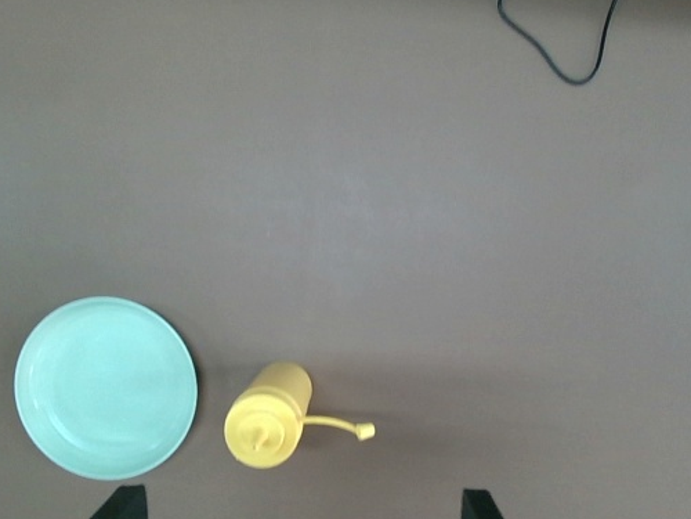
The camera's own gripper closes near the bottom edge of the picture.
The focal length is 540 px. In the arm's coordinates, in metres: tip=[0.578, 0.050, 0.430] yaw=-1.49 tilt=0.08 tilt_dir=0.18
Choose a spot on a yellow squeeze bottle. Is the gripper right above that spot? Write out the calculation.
Yellow squeeze bottle: at (266, 422)
Where the gripper would land: (335, 349)
Offset right in the picture ≈ -0.053 m
Offset up in the picture ≈ -0.040 m
Picture right, in the arm's axes = (cos(yaw), sin(yaw)) = (cos(-1.49), sin(-1.49)) = (0.081, -0.997)
Picture up, in the arm's axes = (-sin(yaw), cos(yaw)) = (0.997, 0.081)
Move = offset right * picture right + offset up * picture up = -0.053 * (0.081, -0.997) + (-0.040) * (0.997, 0.081) = (-0.044, 0.050) m
Target = tip + move = (0.578, 0.050) + (-0.044, 0.050) = (0.534, 0.100) m
Length of the move = sqrt((-0.044)^2 + 0.050^2) = 0.067 m
Lined up (within 0.02 m)? 0.067 >= 0.02, so no
